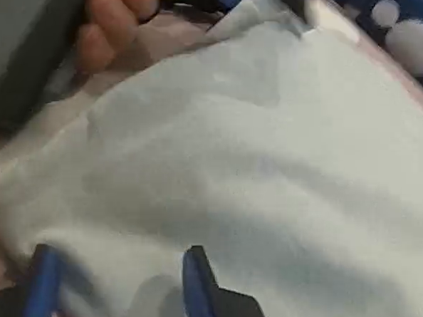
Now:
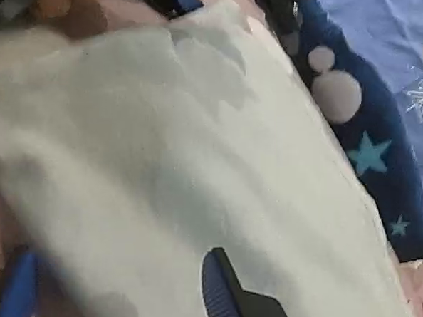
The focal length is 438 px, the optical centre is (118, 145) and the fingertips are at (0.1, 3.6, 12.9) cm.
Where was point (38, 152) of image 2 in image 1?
[63, 237]
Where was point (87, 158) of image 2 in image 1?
[120, 221]
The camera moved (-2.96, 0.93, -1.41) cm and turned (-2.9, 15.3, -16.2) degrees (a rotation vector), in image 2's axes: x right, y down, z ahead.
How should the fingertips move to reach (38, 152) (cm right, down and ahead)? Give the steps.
Match in image 1: (63, 237)
Lens distortion: small
Corrected for the turn = (63, 237) rotated by (2.9, -15.3, 16.2) degrees = (-83, 183)
Parallax in x = -83 - 38 = -121 px
Pixels from centre = -83 - 118 = -201 px
Depth = (focal length × move right - pixels from centre × move ahead) / parallax = (438 × (-2.96) - (-201) × (-1.41)) / (-121) = (-1296.48 - 283.41) / (-121) = -1579.89 / (-121) = 13.1 cm
Right of the camera = (x - centre x) × depth / focal length = (38 - 118) × 13.1 / 438 = -2.4 cm
Down from the camera = (y - centre y) × depth / focal length = (152 - 145) × 13.1 / 438 = 0.2 cm
Offset = (right, down, depth) - fingertips = (-2.4, 0.2, 13.1) - (0.1, 3.6, 12.9) = (-2.5, -3.4, 0.2) cm
If I closed now, would that point be between the fingertips? no
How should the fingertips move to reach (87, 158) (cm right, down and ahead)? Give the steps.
Match in image 1: (120, 221)
Lens distortion: small
Corrected for the turn = (120, 221) rotated by (2.9, -15.3, 16.2) degrees = (-17, 182)
Parallax in x = -17 - 87 = -104 px
Pixels from centre = -17 - 118 = -135 px
Depth = (focal length × move right - pixels from centre × move ahead) / parallax = (438 × (-2.96) - (-135) × (-1.41)) / (-104) = (-1296.48 - 190.35) / (-104) = -1486.83 / (-104) = 14.3 cm
Right of the camera = (x - centre x) × depth / focal length = (87 - 118) × 14.3 / 438 = -1.0 cm
Down from the camera = (y - centre y) × depth / focal length = (158 - 145) × 14.3 / 438 = 0.4 cm
Offset = (right, down, depth) - fingertips = (-1.0, 0.4, 14.3) - (0.1, 3.6, 12.9) = (-1.1, -3.2, 1.4) cm
If I closed now, would that point be between the fingertips? no
